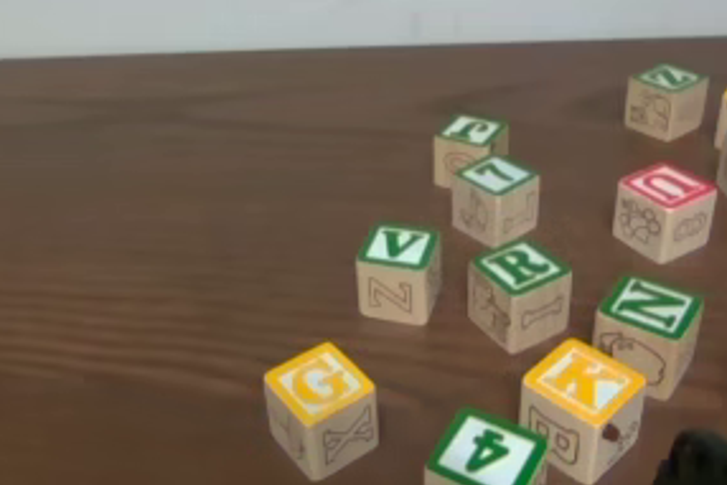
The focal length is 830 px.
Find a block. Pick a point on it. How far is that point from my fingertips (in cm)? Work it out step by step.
Where the fingertips would meet: pixel (244, 478), depth ≈ 9.5 cm
Block: pixel (583, 387), depth ≈ 27.5 cm
Forward = object depth − fingertip depth = 27.5 − 9.5 = 18.0 cm
Right of the fingertips ≈ 11.1 cm
Down from the fingertips ≈ 3.4 cm
Straight-line distance = √(forward² + right² + down²) = √(18.0² + 11.1² + 3.4²) = 21.4 cm
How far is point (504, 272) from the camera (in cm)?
33.0
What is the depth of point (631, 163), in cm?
43.9
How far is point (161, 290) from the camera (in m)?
0.397
